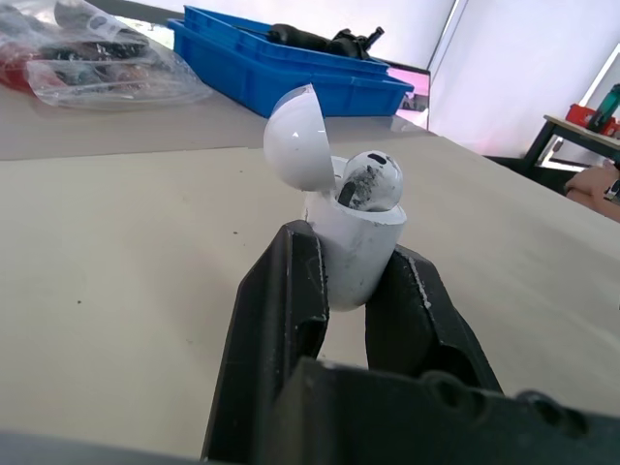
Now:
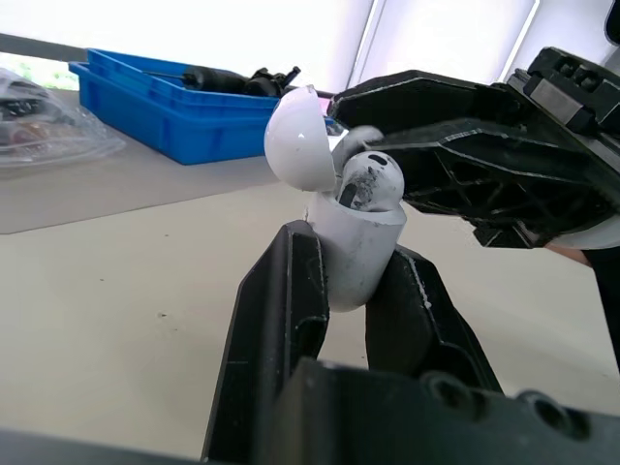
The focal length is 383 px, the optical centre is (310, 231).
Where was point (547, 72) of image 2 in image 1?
out of view
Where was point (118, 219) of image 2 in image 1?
[201, 154]
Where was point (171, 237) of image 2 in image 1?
[247, 174]
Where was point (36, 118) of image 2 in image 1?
[138, 60]
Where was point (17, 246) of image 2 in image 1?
[118, 164]
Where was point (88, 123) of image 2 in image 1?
[181, 70]
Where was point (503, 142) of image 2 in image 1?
moved
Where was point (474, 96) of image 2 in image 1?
moved
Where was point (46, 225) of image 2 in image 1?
[141, 151]
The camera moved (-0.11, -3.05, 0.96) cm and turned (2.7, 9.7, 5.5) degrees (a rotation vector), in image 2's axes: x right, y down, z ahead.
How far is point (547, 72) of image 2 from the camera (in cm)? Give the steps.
Match in image 1: out of view, so can't triangulate
Depth ≈ 11.9 cm
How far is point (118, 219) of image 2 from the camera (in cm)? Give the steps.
Match in image 1: (201, 154)
Lens distortion: small
With the camera's turn undone = (201, 154) rotated by (-2.7, -9.7, -5.5) degrees = (121, 183)
Shift in y = 183 − 219 = -36 px
Pixels from centre = 183 − 231 = -48 px
Depth = (focal length × move down − pixels from centre × move ahead) / shift = (383 × (-3.05) − (-48) × 0.96) / (-36) = (-1168.15 − (-46.08)) / (-36) = -1122.07 / (-36) = 31.2 cm
